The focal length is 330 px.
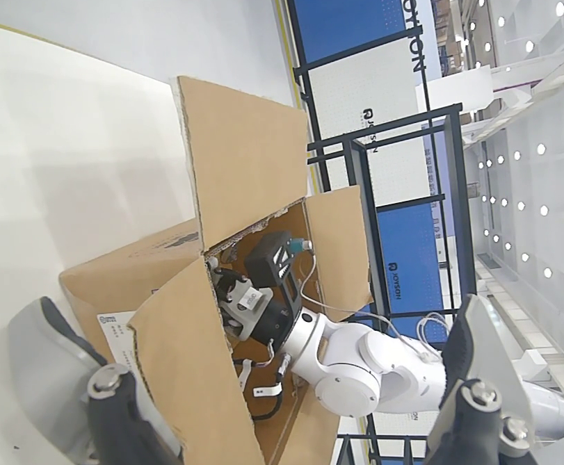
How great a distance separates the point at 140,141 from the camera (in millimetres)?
457

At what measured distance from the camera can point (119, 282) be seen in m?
0.297

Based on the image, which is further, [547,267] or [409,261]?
[547,267]

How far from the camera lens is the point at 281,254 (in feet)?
1.086

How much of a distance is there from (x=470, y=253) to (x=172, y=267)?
1.071 meters

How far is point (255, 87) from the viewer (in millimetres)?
2433

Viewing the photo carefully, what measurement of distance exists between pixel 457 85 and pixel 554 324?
4.066m

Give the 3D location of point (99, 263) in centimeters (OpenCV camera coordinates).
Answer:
(-18.0, 3.0, 33.4)

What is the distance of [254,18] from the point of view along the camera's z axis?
259.6 cm

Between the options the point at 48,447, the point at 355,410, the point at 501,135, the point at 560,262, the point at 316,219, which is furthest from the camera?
the point at 501,135

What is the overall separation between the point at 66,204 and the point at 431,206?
3161mm

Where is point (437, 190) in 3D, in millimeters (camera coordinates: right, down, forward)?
(1425, -393, 3041)

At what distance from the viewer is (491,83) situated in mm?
4254

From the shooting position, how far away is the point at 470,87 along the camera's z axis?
4202 millimetres

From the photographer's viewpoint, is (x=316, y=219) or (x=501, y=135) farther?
(x=501, y=135)

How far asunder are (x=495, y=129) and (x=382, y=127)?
5.656 metres

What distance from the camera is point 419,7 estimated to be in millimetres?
3061

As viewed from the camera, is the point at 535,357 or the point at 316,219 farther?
the point at 535,357

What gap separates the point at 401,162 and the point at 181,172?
2941 millimetres

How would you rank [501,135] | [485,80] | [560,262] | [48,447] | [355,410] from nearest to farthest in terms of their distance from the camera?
[48,447], [355,410], [485,80], [560,262], [501,135]

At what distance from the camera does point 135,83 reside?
1.535 feet

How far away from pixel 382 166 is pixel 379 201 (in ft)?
1.057

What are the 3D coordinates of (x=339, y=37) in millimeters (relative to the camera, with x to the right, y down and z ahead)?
(516, -1745, 3197)
